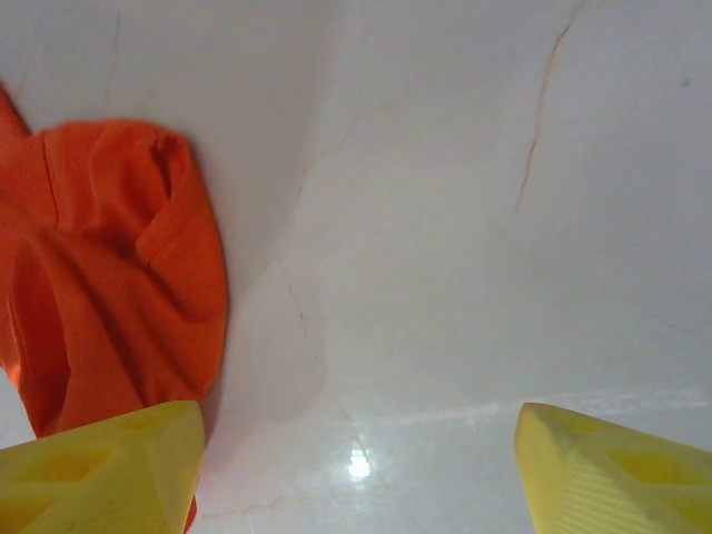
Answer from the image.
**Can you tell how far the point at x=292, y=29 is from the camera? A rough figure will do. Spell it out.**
Twenty centimetres

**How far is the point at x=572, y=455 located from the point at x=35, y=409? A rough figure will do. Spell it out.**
Twenty-nine centimetres

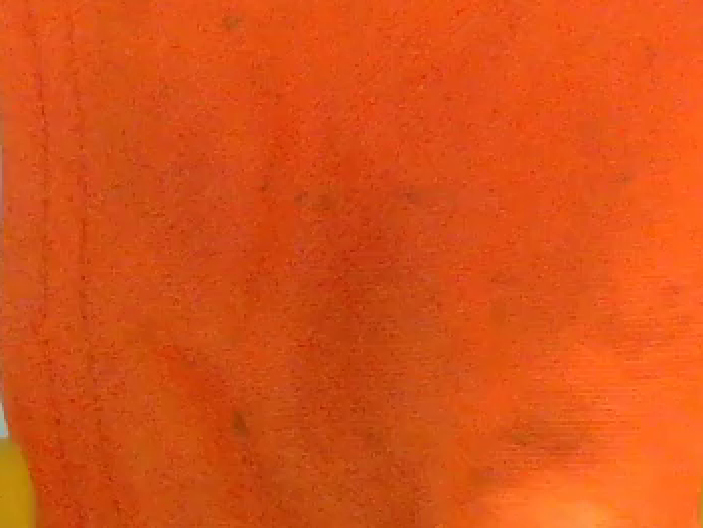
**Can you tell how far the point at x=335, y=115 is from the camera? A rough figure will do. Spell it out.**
Fourteen centimetres

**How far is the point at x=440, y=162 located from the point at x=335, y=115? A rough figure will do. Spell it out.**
Two centimetres

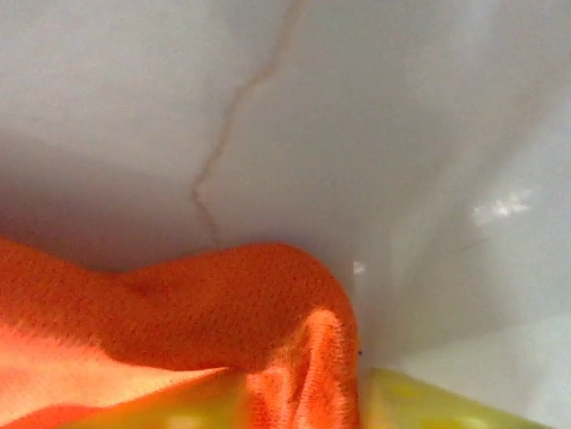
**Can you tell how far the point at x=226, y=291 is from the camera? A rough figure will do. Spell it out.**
Eight centimetres

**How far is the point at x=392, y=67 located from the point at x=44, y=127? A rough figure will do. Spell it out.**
Six centimetres

